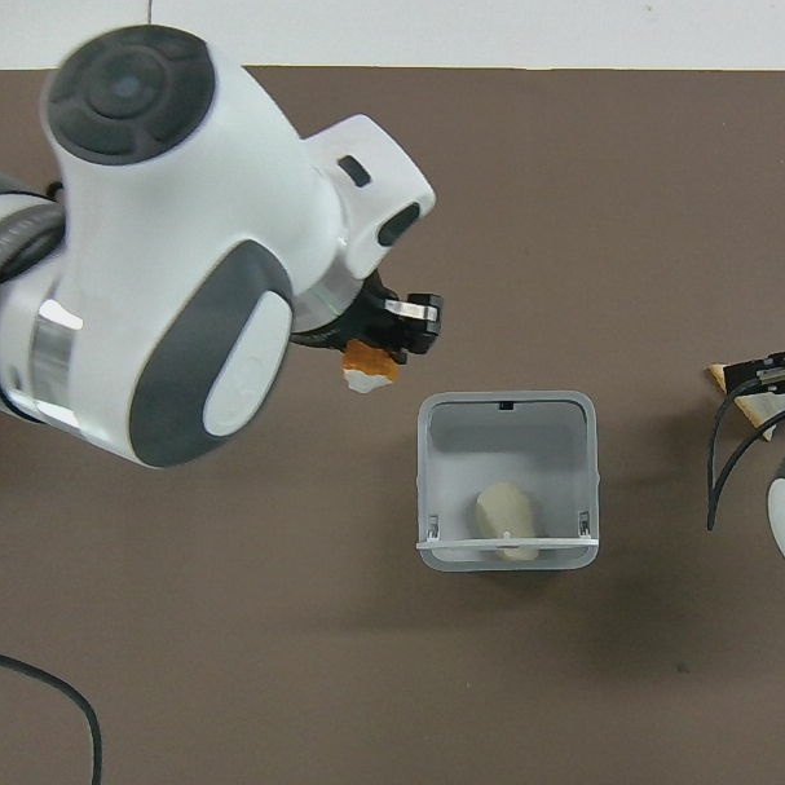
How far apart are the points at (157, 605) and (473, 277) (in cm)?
43.8
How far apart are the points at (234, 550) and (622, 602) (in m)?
0.373
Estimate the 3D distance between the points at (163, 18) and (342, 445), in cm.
48.3
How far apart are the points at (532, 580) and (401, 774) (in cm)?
21.6
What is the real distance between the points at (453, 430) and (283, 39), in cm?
44.3
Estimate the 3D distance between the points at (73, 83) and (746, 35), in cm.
75.1
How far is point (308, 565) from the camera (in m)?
0.846
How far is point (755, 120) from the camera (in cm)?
88.8
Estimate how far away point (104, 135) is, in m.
0.337
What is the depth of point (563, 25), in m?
0.911
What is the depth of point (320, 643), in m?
0.838
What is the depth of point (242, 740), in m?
0.827
